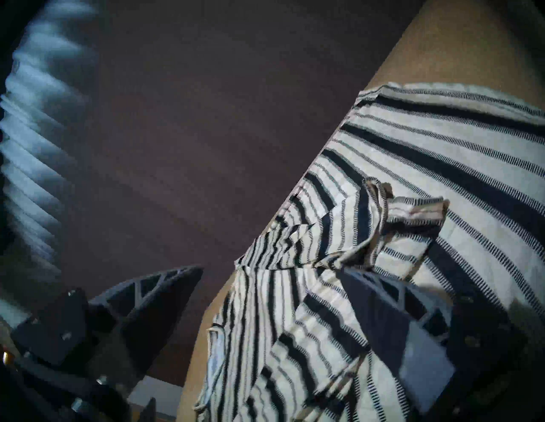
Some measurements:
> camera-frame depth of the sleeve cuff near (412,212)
approx. 143 mm
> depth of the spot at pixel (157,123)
approx. 929 mm
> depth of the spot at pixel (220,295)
approx. 709 mm
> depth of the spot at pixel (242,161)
approx. 1006 mm
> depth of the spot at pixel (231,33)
approx. 723 mm
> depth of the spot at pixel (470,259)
approx. 107 mm
